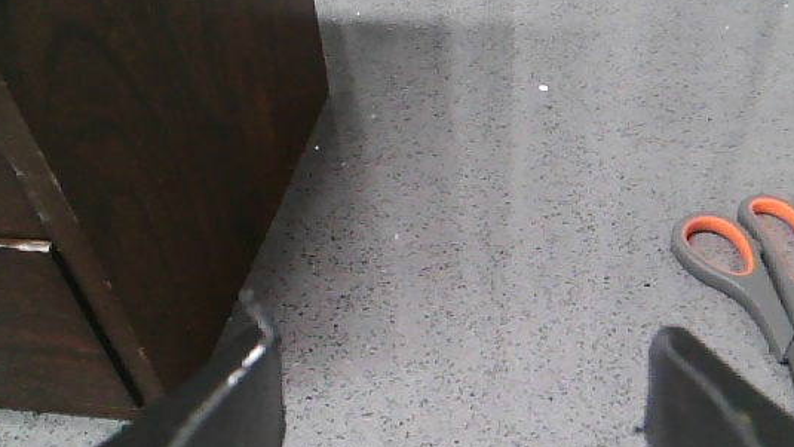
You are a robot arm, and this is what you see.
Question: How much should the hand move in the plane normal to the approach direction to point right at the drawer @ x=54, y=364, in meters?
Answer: 0.163 m to the left, then 0.099 m down

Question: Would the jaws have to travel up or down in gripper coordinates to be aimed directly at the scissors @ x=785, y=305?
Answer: down

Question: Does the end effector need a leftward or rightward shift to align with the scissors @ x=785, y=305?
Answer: right

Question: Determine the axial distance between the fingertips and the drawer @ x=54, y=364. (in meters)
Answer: about 0.148 m

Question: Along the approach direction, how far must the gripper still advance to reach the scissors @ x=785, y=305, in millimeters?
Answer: about 207 mm

